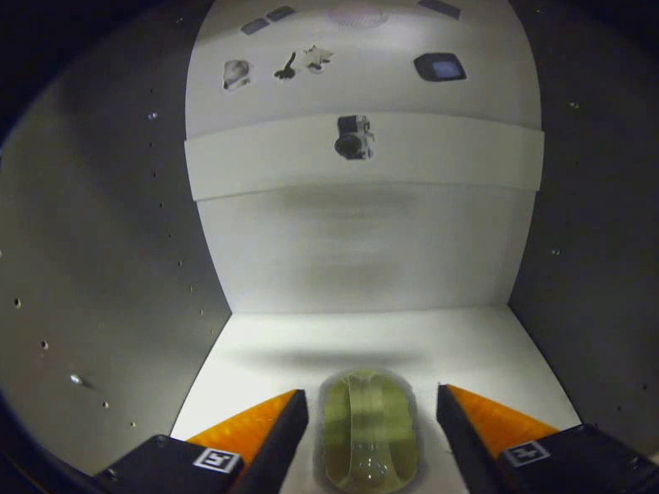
How far away from the viewer does the point at (x=523, y=160) sit?
[A] 0.198 m
[B] 0.427 m
A
how far away is the point at (x=403, y=132) from the point at (x=532, y=164)
[A] 0.129 m
[B] 0.075 m
[C] 0.044 m
[D] 0.220 m
A
What's the camera's distance to the point at (x=403, y=132)?
[A] 0.562 m
[B] 0.343 m
[C] 0.127 m
[D] 0.209 m
D
In this picture, how far from the camera is the point at (x=532, y=164)?
[A] 0.096 m
[B] 0.047 m
[C] 0.198 m
C
Which would the camera see as farther away: the point at (x=448, y=218) or the point at (x=429, y=295)?
[A] the point at (x=429, y=295)
[B] the point at (x=448, y=218)
A
distance camera the point at (x=390, y=245)
[A] 1.183 m
[B] 2.532 m
[C] 0.258 m
[D] 0.552 m
C
